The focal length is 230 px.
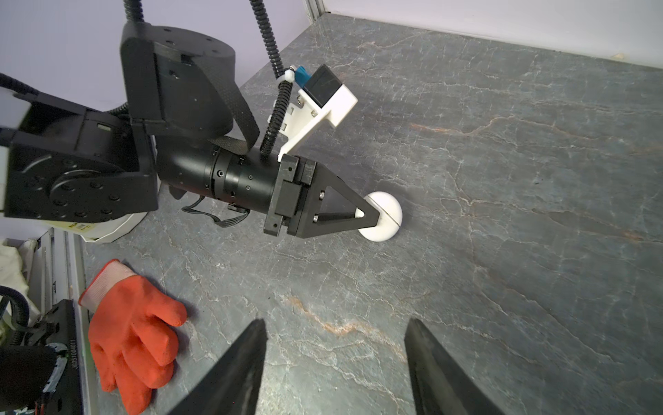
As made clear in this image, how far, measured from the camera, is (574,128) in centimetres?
25.9

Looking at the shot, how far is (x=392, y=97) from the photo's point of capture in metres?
0.37

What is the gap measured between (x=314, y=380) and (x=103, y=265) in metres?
0.41

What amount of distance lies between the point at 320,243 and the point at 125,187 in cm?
18.9

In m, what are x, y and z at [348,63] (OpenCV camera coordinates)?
(0.027, -0.246, 0.450)

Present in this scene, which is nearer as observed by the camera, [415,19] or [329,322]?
[329,322]

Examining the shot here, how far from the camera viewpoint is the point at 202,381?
0.06 metres

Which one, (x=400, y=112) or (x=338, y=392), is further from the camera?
(x=400, y=112)

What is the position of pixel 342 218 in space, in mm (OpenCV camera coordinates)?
(7, 18, 231)

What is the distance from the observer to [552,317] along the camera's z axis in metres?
0.19

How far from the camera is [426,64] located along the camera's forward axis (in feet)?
1.25

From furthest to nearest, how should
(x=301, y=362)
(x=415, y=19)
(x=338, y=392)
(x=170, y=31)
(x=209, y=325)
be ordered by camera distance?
(x=415, y=19), (x=209, y=325), (x=301, y=362), (x=338, y=392), (x=170, y=31)

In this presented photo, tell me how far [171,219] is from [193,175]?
250 mm

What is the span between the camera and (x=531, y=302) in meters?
0.20

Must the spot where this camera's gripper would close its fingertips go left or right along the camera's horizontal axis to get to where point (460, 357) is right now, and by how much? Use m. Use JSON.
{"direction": "right", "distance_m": 0.107}

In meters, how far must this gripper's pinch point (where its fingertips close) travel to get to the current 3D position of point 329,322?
0.16

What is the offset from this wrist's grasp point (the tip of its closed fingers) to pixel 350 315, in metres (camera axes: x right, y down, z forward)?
(0.017, 0.061, 0.144)

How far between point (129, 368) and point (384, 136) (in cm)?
41.2

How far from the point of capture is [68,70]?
1.296 ft

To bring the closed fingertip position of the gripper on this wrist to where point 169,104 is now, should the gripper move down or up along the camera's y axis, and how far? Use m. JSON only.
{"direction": "up", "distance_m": 0.114}

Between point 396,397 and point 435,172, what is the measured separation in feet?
0.72

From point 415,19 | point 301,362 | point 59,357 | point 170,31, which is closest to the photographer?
point 170,31

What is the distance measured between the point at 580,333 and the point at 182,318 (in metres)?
0.39

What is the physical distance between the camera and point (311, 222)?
0.21 m

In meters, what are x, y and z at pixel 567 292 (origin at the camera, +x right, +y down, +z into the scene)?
(0.196, 0.073, 0.196)

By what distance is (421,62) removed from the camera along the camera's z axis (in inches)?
15.26

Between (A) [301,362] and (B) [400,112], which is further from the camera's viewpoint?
(B) [400,112]
